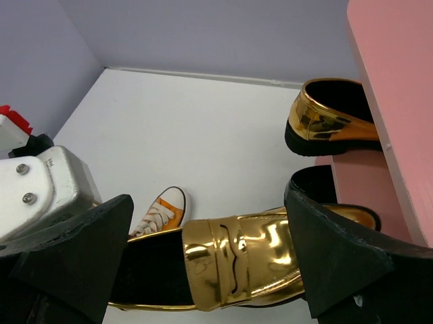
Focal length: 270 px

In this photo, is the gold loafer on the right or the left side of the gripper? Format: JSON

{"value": "right"}

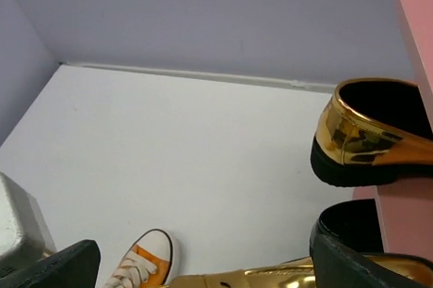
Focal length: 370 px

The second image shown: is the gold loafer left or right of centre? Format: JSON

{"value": "right"}

